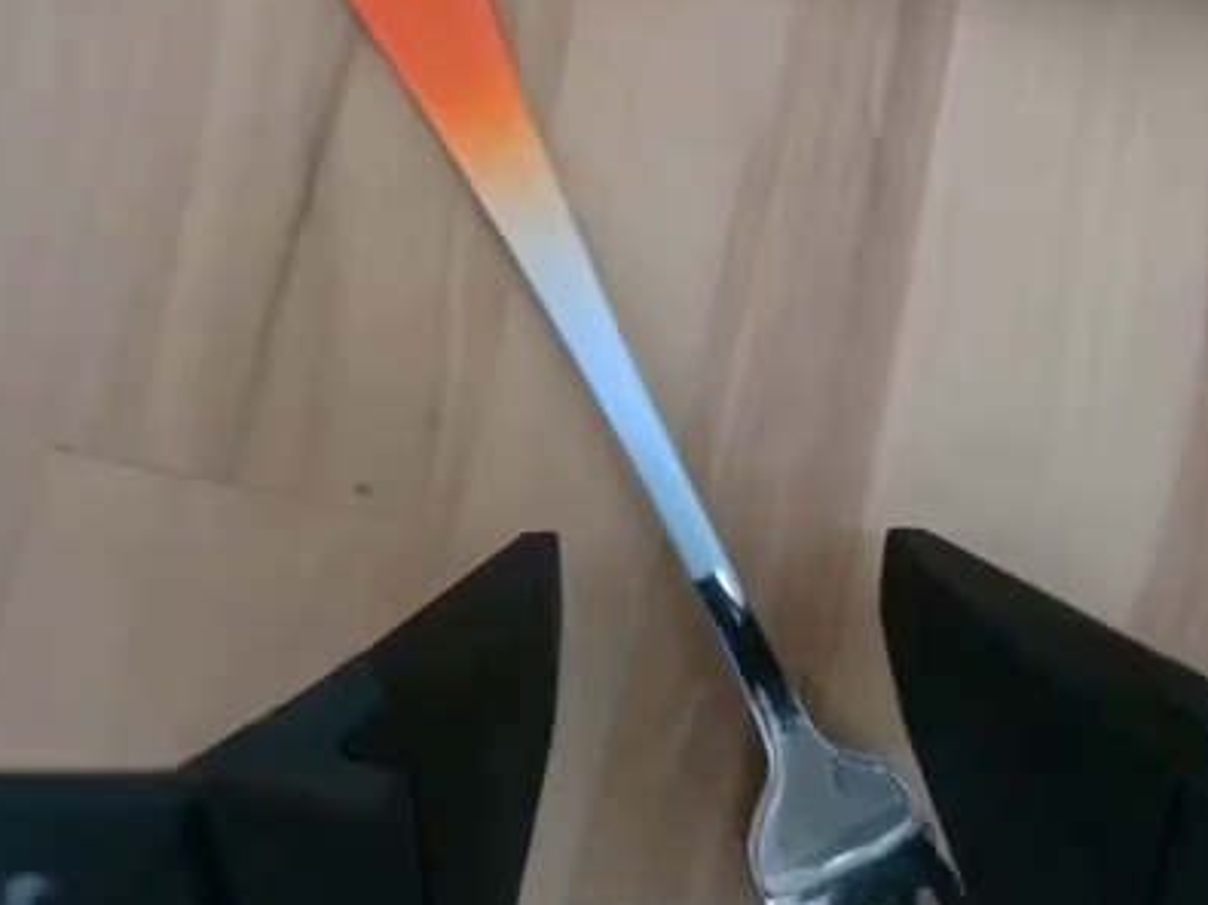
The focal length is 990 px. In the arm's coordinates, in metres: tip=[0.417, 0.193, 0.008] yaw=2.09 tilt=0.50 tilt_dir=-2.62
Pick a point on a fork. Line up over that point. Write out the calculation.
Fork: pixel (845, 854)
Going straight down, the gripper lands at: (714, 565)
Error right in the picture: about 0.015 m
Error up in the picture: about -0.032 m
Picture right, in the arm's axes = (cos(yaw), sin(yaw)) = (cos(2.09), sin(2.09)) = (-0.496, 0.868)
Picture up, in the arm's axes = (-sin(yaw), cos(yaw)) = (-0.868, -0.496)
Move = error right * picture right + error up * picture up = 0.015 * (-0.496, 0.868) + (-0.032) * (-0.868, -0.496) = (0.020, 0.029) m
New position = tip + move = (0.417, 0.193) + (0.020, 0.029) = (0.437, 0.222) m
Distance to move = sqrt(0.020^2 + 0.029^2) = 0.035 m
Lined up already (within 0.02 m)? 0.035 >= 0.02, so no
